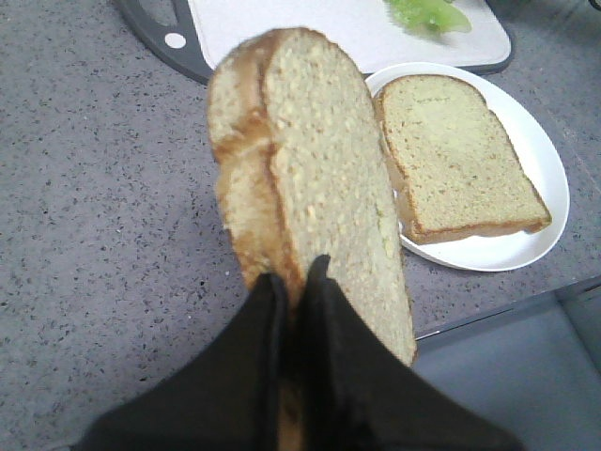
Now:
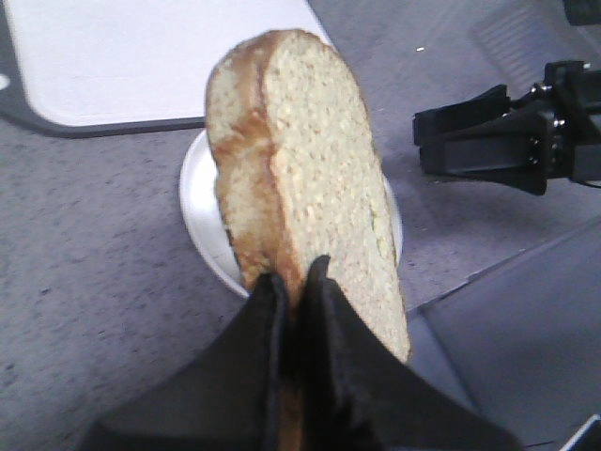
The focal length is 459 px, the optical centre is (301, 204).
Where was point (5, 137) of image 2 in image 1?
[183, 90]
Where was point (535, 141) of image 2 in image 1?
out of view
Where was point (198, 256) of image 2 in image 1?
hidden
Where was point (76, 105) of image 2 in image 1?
hidden
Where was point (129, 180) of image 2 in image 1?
hidden
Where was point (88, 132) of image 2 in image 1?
hidden
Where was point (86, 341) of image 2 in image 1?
hidden
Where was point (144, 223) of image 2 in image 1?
hidden
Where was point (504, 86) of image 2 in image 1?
out of view
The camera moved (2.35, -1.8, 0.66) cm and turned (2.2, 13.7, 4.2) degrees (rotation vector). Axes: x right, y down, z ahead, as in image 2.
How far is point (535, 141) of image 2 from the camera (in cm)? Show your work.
Match in image 1: out of view, so can't triangulate
Estimated depth ≈ 27.4 cm
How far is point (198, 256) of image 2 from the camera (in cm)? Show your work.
Match in image 1: hidden, so can't triangulate
Estimated depth ≈ 31.4 cm
